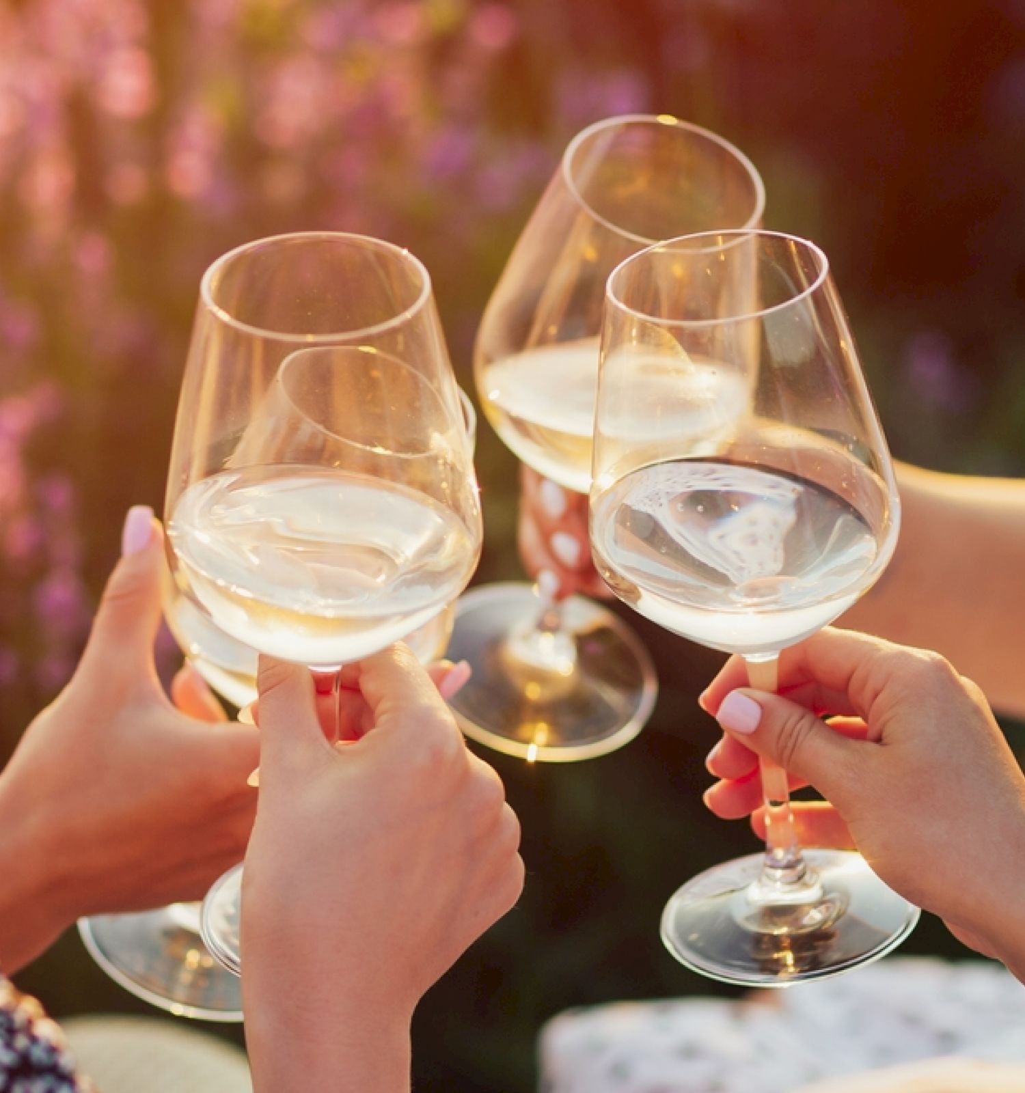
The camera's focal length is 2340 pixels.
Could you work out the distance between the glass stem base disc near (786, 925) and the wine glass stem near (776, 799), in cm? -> around 4.8 cm
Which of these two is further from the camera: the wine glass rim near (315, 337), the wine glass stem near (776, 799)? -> the wine glass stem
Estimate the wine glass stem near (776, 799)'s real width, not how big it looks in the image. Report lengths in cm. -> around 0.8 cm
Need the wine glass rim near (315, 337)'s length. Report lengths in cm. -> around 6.3 cm
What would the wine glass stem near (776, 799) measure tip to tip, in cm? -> around 7.1 cm
